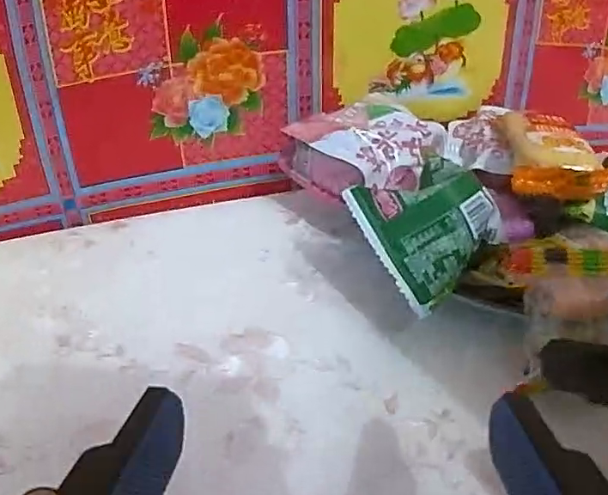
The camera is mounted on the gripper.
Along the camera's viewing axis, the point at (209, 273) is 25 cm out.
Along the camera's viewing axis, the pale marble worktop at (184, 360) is 20 cm out.
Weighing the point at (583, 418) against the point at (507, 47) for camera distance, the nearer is the point at (583, 418).
